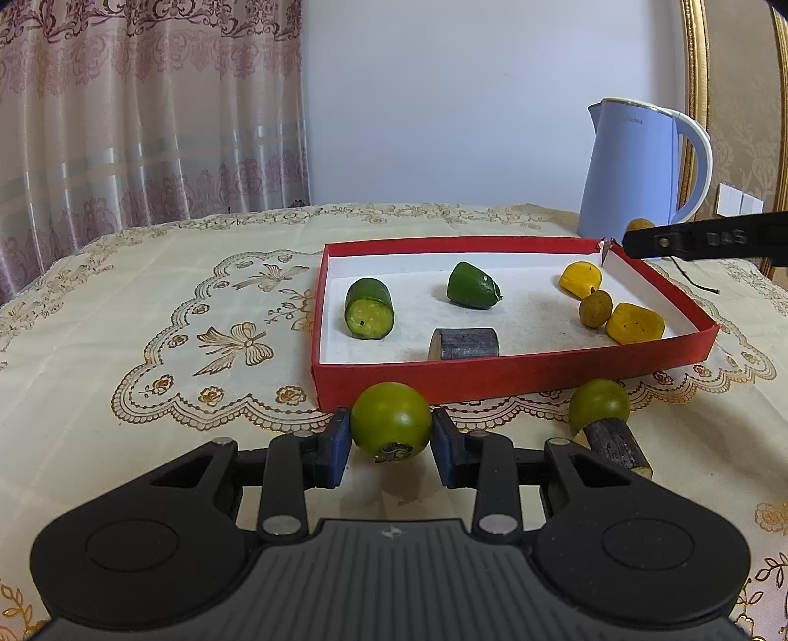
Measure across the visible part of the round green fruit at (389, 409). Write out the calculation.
True size ≈ 3.1 cm
Edge pixels: (386, 382), (396, 459)
Size in the image = sqrt((396 - 386)^2 + (459 - 382)^2) = 78 px
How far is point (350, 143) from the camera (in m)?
1.180
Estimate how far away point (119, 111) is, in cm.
59.0
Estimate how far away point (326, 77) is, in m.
1.068
